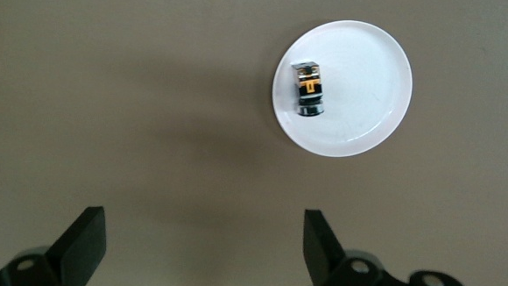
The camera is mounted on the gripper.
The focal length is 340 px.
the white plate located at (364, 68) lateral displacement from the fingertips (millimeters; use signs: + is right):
195
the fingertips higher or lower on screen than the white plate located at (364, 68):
lower
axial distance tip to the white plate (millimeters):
299
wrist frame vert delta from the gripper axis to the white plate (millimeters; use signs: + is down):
-60
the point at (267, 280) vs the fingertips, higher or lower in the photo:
lower
